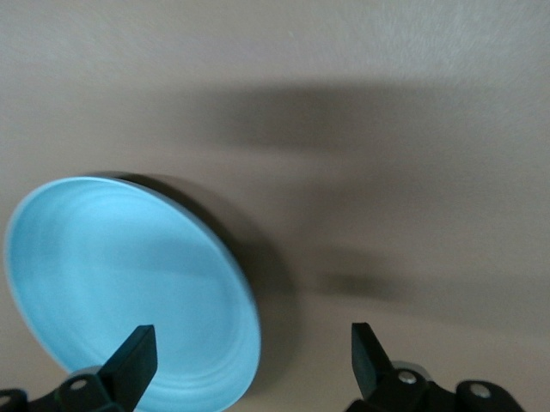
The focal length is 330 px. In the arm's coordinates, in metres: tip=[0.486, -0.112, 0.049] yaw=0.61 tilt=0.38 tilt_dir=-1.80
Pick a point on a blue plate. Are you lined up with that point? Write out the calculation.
Blue plate: pixel (107, 257)
Spot straight below the gripper: (286, 265)
Error right in the image ≈ -0.139 m
Error up in the image ≈ -0.010 m (as if seen from straight overhead; perspective puts the point's pixel above the landing spot)
Image right, in the arm's axes = (cos(yaw), sin(yaw)) = (cos(0.61), sin(0.61)) = (0.820, 0.573)
Image up, in the arm's axes = (-sin(yaw), cos(yaw)) = (-0.573, 0.820)
Move = error right × image right + error up × image up = -0.139 × (0.820, 0.573) + (-0.010) × (-0.573, 0.820) = (-0.108, -0.088) m
Goal = tip + move = (0.486, -0.112) + (-0.108, -0.088) = (0.378, -0.200) m
Distance to move = √((-0.108)² + (-0.088)²) = 0.139 m
Lined up (within 0.02 m)? 0.139 ≥ 0.02, so no
